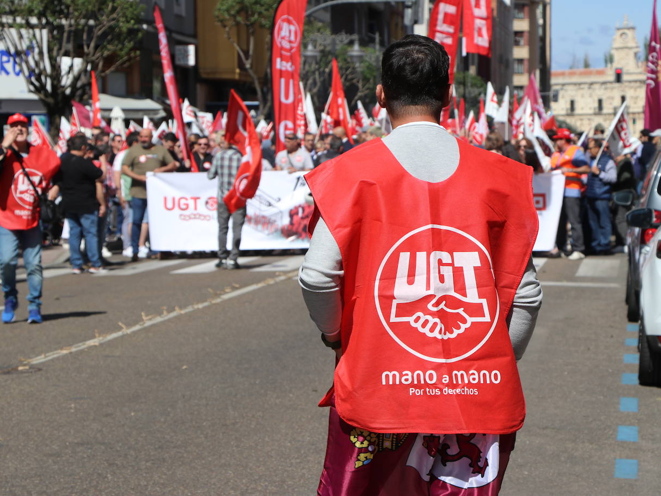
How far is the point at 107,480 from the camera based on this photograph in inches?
206

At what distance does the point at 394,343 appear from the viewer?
9.23 ft

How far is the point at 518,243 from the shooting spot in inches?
114

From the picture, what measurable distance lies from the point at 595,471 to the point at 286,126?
14969 mm

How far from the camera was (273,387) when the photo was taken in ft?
24.4

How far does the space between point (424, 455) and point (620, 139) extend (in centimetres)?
1699

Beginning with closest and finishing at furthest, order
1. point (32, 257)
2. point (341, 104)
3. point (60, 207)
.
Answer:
point (32, 257) < point (60, 207) < point (341, 104)

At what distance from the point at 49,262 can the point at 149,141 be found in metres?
2.43

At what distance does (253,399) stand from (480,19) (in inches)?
702

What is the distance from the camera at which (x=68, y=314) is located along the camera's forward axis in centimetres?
1115

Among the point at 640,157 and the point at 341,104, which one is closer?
the point at 640,157

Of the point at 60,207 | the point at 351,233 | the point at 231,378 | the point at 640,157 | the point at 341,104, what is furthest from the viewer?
the point at 341,104

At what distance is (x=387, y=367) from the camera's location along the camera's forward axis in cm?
282

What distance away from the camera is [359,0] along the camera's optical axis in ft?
84.8

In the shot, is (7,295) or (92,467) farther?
(7,295)

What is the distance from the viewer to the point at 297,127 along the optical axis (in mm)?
24240

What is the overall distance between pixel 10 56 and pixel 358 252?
108ft

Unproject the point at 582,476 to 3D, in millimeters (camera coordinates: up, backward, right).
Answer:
(-1071, -5300, 1181)

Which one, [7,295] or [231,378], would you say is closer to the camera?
[231,378]

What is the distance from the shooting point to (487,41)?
2373cm

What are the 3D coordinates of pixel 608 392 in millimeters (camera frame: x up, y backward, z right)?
(-935, -7311, 1794)

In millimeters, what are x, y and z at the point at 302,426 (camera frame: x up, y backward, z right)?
(-999, -6329, -157)

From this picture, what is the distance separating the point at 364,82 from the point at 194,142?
119 ft
